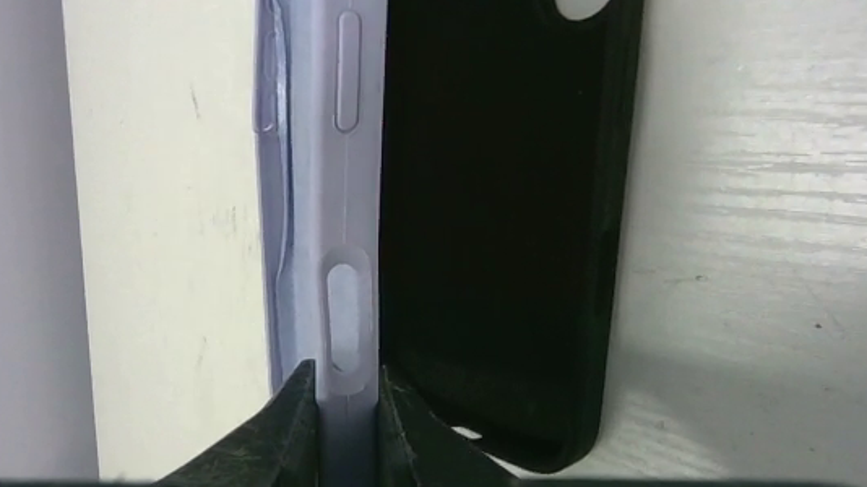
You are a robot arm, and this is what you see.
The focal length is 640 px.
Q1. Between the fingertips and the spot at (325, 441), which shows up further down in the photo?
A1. the spot at (325, 441)

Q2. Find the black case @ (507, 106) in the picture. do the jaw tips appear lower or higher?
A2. lower

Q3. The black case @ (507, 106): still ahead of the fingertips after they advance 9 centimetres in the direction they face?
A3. no

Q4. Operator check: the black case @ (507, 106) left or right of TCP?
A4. right

